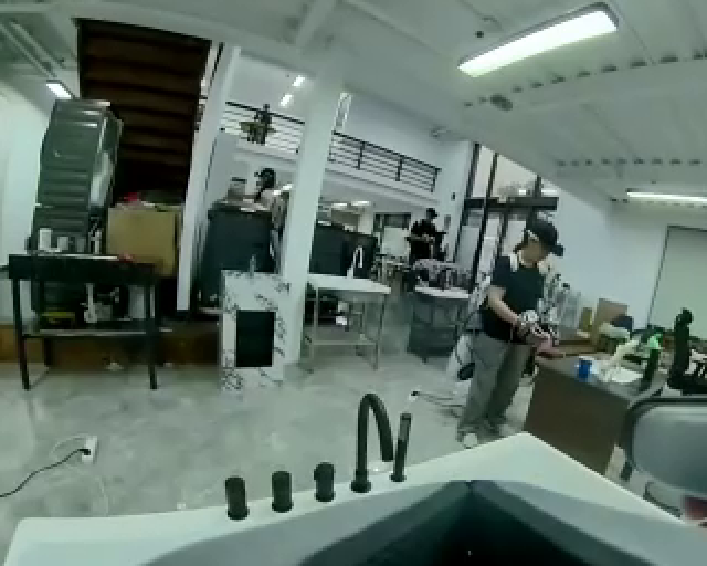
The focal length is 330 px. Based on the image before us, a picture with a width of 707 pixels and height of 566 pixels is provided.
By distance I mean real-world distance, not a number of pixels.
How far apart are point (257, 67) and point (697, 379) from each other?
9.817 m

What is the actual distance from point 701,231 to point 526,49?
481.0 cm

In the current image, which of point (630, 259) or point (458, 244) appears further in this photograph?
point (458, 244)

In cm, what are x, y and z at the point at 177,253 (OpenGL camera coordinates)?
(-143.2, 25.3, -278.5)

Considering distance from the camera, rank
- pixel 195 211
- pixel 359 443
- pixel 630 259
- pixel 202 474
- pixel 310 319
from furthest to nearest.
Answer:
1. pixel 630 259
2. pixel 310 319
3. pixel 195 211
4. pixel 202 474
5. pixel 359 443

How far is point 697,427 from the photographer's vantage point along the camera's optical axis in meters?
0.048

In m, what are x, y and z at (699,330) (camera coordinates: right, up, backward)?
(5.330, -0.637, -3.352)

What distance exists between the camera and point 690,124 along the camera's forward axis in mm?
1861

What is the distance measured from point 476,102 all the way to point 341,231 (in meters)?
1.948

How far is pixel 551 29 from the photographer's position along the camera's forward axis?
1.380 meters

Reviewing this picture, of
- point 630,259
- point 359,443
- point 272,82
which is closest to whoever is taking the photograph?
point 359,443

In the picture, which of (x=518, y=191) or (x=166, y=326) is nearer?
(x=166, y=326)

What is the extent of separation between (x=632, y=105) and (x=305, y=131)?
9.270 ft

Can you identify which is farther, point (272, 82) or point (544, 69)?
point (272, 82)

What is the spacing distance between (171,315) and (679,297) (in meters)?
6.796

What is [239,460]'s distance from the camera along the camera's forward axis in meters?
1.674

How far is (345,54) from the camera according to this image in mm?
2802

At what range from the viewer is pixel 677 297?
12.245ft

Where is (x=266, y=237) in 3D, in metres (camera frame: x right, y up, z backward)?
(-0.778, 0.401, -3.113)

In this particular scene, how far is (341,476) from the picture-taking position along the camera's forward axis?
161.5 centimetres

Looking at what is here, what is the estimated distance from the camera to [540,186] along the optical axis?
18.221 ft

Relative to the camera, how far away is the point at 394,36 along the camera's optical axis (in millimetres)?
2424

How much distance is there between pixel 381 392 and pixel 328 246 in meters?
1.523
